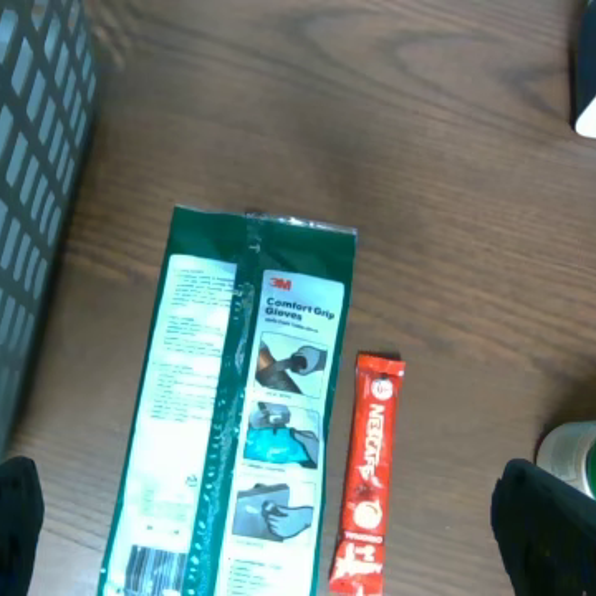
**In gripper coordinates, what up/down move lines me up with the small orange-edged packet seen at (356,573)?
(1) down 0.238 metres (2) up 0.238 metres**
1

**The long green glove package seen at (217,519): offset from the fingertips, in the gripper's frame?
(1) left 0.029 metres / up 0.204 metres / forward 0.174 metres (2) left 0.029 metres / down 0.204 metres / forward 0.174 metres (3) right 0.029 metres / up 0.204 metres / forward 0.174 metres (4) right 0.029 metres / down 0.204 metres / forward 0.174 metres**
2

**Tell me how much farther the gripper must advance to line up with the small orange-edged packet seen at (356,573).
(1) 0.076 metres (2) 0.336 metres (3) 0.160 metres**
3

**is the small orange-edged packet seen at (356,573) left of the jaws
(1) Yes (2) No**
2

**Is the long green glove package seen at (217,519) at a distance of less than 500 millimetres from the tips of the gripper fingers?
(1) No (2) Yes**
2

